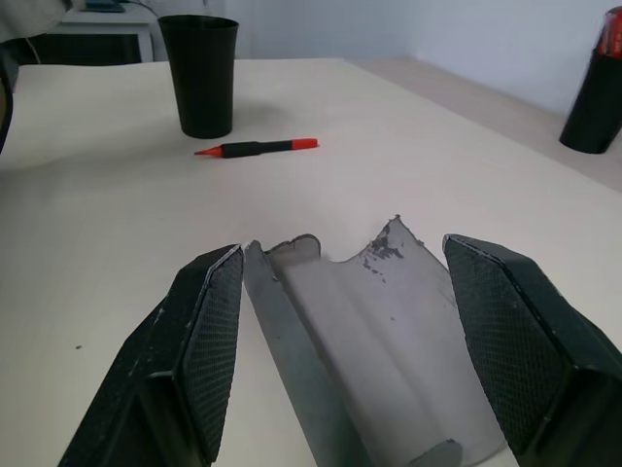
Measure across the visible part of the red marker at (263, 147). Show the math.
Physical size: about 13.5 cm
Endpoints: (194, 153), (316, 143)
Size in the image = sqrt((316 - 194)^2 + (153 - 143)^2) = 122 px
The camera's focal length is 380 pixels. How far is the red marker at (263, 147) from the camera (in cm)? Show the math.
Depth = focal length * physical size / size in the image = 380 * 13.5 / 122 = 42.0 cm
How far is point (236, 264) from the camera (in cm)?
9.2
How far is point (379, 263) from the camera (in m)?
0.27
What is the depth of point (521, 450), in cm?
6.8
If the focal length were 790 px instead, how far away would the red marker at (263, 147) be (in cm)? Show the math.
Depth = focal length * physical size / size in the image = 790 * 13.5 / 122 = 87.4 cm
